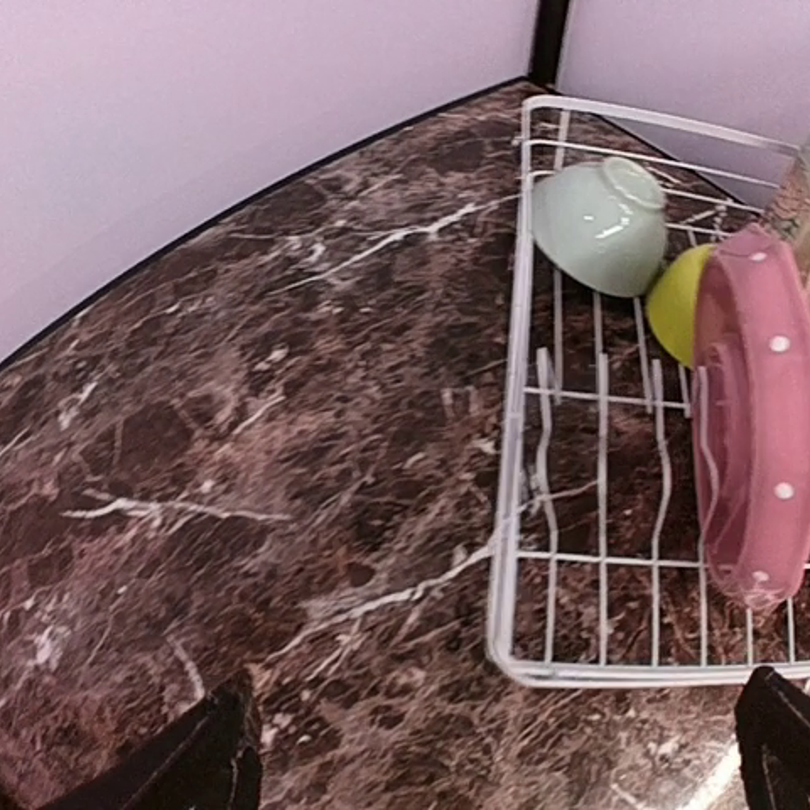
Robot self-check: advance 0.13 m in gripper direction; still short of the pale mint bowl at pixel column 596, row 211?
Yep.

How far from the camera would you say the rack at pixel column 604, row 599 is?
Maybe 0.316 m.

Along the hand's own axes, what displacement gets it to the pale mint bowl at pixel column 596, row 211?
The gripper should go 0.070 m to the right, 0.056 m up and 0.333 m forward.

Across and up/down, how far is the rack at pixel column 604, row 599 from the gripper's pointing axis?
To center the rack at pixel column 604, row 599 on the tool axis, the gripper moves 0.064 m to the right and 0.142 m down.

